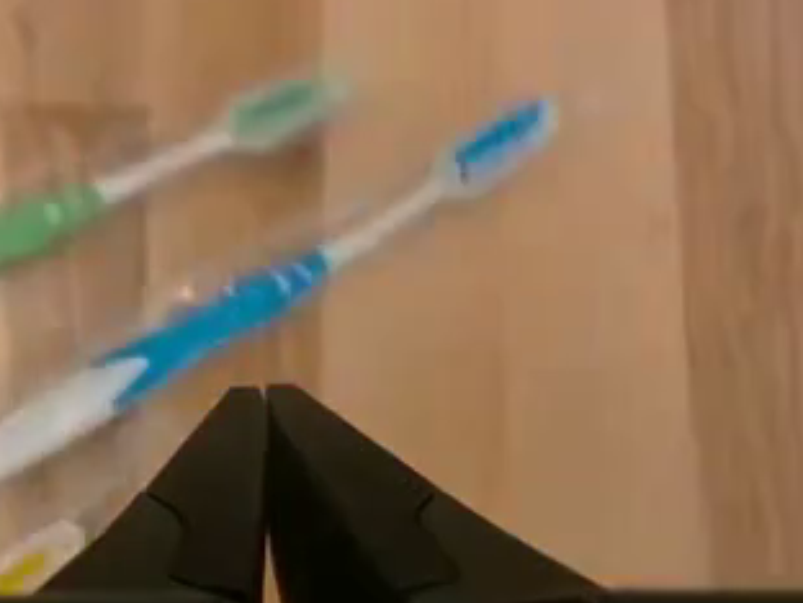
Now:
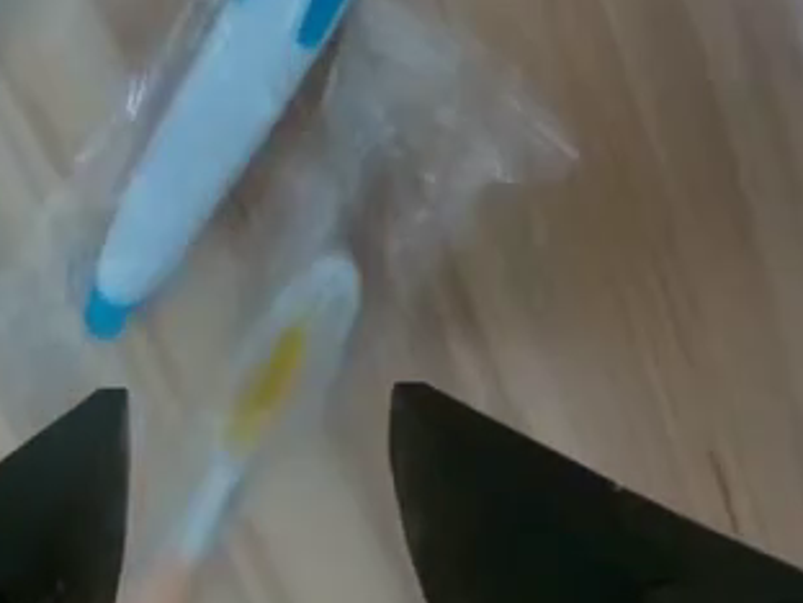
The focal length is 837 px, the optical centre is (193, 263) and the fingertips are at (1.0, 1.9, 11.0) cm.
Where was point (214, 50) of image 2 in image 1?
[59, 391]
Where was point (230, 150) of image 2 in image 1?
[39, 447]
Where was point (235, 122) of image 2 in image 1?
[53, 432]
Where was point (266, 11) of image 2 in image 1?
[100, 383]
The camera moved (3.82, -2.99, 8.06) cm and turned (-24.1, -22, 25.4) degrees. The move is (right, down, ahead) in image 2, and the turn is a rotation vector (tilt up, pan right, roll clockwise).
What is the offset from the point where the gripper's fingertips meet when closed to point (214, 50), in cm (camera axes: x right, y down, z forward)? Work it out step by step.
Same point in image 1: (59, 391)
Lens distortion: small
Corrected for the turn = (59, 391) rotated by (24.1, 22, -25.4) degrees = (369, 12)
Shift in x = 369 − 214 = 155 px
Pixels from centre = 369 − 193 = 176 px
Depth = (focal length × move right − pixels from centre × move ahead) ÷ shift = (837 × 3.82 − 176 × 8.06) ÷ 155 = (3197.34 − 1418.56) ÷ 155 = 1778.78 ÷ 155 = 11.5 cm
Right of the camera = (x − centre x) × depth ÷ focal length = (214 − 193) × 11.5 ÷ 837 = 0.3 cm
Down from the camera = (y − centre y) × depth ÷ focal length = (50 − 263) × 11.5 ÷ 837 = -2.9 cm
Offset = (right, down, depth) − fingertips = (0.3, -2.9, 11.5) − (1.0, 1.9, 11.0) = (-0.7, -4.8, 0.5) cm
Is that point where the fingertips would close? no
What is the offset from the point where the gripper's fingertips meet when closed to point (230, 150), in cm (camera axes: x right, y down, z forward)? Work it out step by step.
Same point in image 1: (39, 447)
Lens distortion: small
Corrected for the turn = (39, 447) rotated by (24.1, 22, -25.4) degrees = (374, 73)
Shift in x = 374 − 230 = 144 px
Pixels from centre = 374 − 193 = 181 px
Depth = (focal length × move right − pixels from centre × move ahead) ÷ shift = (837 × 3.82 − 181 × 8.06) ÷ 144 = (3197.34 − 1458.86) ÷ 144 = 1738.48 ÷ 144 = 12.1 cm
Right of the camera = (x − centre x) × depth ÷ focal length = (230 − 193) × 12.1 ÷ 837 = 0.5 cm
Down from the camera = (y − centre y) × depth ÷ focal length = (150 − 263) × 12.1 ÷ 837 = -1.6 cm
Offset = (right, down, depth) − fingertips = (0.5, -1.6, 12.1) − (1.0, 1.9, 11.0) = (-0.5, -3.5, 1.1) cm
Is that point where the fingertips would close? no
